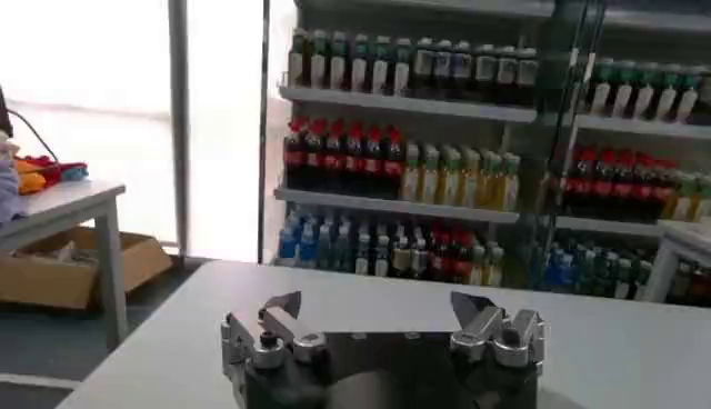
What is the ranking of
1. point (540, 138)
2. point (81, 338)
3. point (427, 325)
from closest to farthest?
point (427, 325), point (540, 138), point (81, 338)

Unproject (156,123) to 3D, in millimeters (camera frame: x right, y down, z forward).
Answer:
(-1085, -461, 1971)

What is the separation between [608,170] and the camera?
1.30 metres

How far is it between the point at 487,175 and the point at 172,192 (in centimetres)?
168.2

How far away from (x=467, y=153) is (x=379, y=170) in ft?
1.07

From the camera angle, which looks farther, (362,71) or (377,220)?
(377,220)

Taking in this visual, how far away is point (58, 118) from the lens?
199.7 cm

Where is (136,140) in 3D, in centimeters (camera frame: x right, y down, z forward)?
(-121.3, -37.7, 200.2)

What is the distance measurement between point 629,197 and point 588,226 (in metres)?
0.18

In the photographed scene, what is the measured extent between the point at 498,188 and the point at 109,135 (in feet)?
6.64

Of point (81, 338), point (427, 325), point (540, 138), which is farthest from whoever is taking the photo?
point (81, 338)

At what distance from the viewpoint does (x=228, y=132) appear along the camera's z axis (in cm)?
195.0

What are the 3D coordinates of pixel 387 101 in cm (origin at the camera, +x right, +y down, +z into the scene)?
(10.4, -36.5, 124.4)

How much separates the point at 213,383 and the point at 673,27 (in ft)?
5.39

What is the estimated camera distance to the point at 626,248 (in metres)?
1.46

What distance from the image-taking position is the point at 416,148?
131.4 cm

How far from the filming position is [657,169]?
4.234ft

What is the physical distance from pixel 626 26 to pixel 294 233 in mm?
1348

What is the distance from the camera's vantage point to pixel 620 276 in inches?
53.74

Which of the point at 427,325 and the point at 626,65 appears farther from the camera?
the point at 626,65

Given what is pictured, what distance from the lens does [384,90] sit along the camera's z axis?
128.4 cm

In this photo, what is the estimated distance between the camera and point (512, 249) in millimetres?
1372

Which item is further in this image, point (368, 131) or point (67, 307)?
point (67, 307)
